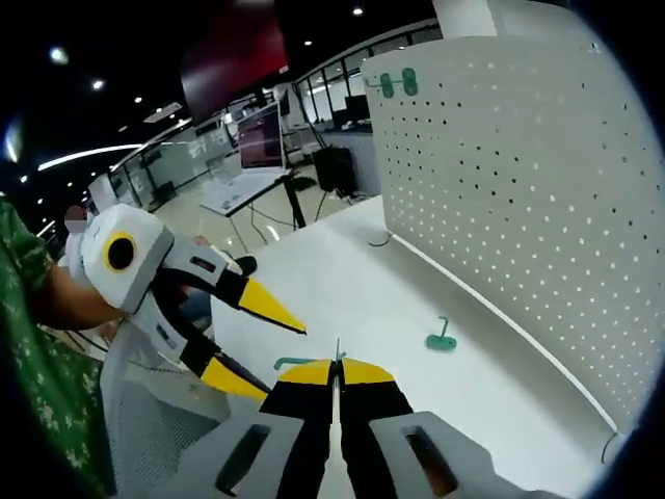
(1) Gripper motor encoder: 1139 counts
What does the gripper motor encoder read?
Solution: 1139 counts.
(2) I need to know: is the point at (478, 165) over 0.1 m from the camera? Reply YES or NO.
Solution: YES
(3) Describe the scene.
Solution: A white work surface with a few small green hooks on it stands beside a pale perforated board. Two grippers with yellow tips are in view, and a person in a green patterned top is at the left. Behind them is an office-like room with ceiling lights, another table and glass partitions.
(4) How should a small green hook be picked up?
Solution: Pinch its flat body gently.
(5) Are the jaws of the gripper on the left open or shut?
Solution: Open.
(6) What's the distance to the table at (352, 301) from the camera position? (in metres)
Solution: 0.361
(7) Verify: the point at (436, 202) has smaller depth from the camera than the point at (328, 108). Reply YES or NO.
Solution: YES
